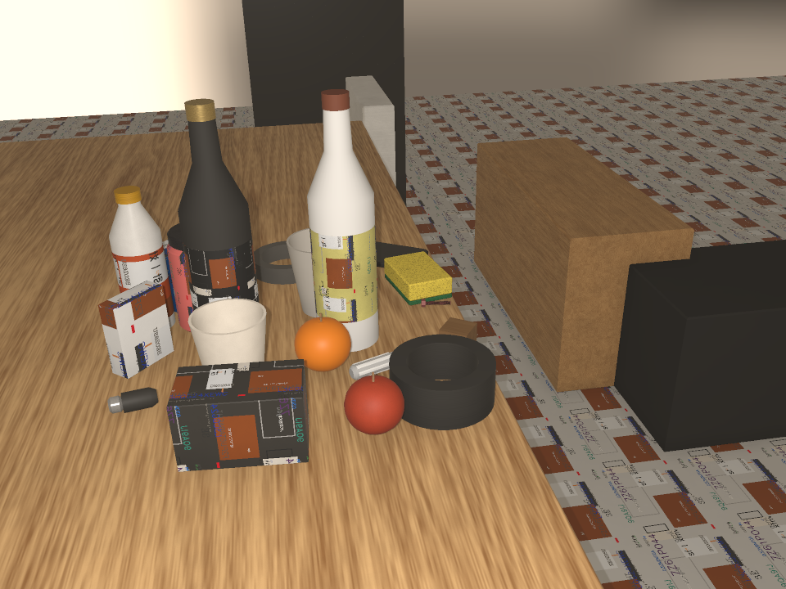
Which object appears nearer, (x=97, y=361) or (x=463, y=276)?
(x=97, y=361)

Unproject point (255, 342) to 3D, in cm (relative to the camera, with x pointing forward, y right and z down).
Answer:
(80.4, -14.4, 5.0)

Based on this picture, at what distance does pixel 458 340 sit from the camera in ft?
2.781

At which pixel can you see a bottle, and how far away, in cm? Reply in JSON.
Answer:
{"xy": [343, 229], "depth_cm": 85.3}

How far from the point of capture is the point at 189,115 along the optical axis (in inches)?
30.98

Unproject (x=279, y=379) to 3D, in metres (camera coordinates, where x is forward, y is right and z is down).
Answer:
(0.736, -0.108, 0.081)

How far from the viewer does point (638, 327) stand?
1939 mm

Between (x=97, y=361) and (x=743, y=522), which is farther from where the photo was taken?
(x=743, y=522)

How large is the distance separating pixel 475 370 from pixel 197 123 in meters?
0.381

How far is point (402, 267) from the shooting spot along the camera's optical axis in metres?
1.064

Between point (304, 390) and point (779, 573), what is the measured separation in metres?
1.246

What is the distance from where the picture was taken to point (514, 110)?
16.365 feet

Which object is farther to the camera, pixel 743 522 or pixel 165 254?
pixel 743 522

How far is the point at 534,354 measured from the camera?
2.265 meters

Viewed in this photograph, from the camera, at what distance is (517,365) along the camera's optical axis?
2232 millimetres

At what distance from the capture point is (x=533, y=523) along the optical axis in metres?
0.662

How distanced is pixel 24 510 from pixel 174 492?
132 millimetres

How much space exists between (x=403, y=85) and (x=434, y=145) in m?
1.505
